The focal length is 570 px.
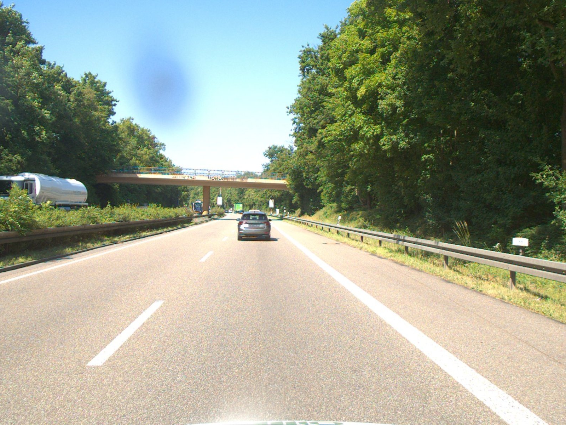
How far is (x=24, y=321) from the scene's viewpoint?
785 centimetres

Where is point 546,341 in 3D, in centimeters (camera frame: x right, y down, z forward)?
(319, 149, 702)

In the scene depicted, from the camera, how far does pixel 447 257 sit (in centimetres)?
1548

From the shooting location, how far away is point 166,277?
13.0 m

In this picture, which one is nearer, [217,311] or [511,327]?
[511,327]

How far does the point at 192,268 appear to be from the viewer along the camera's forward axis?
49.4ft

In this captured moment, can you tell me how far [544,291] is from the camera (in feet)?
36.8

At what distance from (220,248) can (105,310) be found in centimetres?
1443

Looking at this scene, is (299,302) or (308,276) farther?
(308,276)

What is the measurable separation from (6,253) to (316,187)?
6079cm

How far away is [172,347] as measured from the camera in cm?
643

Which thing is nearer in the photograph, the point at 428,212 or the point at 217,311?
the point at 217,311

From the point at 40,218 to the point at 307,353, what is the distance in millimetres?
15331

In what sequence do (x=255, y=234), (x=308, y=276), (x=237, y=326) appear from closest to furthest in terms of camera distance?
(x=237, y=326) < (x=308, y=276) < (x=255, y=234)

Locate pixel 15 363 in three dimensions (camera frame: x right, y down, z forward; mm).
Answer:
(-2653, 1431, 5605)

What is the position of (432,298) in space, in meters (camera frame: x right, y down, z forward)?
(2.72, 1.48, 10.49)

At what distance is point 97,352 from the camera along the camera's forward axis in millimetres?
6139

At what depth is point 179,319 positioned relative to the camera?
26.5ft

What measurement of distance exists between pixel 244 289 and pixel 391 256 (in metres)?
9.18

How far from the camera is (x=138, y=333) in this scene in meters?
7.09

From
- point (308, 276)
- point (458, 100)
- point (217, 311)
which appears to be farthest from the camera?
point (458, 100)

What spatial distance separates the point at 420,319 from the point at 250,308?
261 centimetres

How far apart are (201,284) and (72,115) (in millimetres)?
67087
